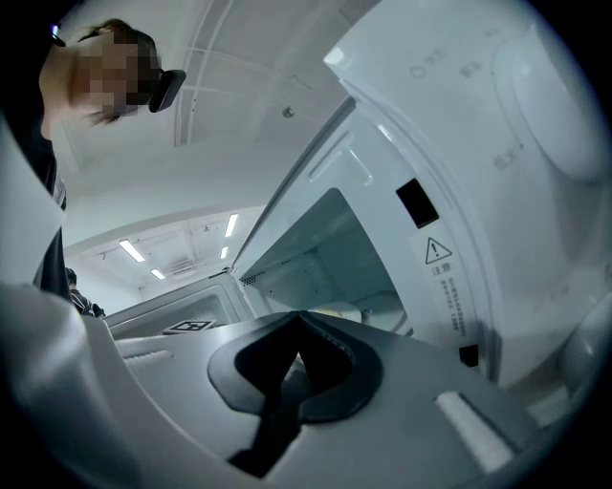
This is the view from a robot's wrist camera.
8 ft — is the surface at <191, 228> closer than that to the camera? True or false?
False
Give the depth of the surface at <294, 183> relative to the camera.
0.4 ft
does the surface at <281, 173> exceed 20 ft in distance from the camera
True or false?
False
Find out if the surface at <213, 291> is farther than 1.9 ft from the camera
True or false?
False
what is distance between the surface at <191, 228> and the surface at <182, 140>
8.2 ft
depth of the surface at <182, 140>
5.0 ft
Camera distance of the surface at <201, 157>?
5.8 ft
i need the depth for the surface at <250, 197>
6.7 ft
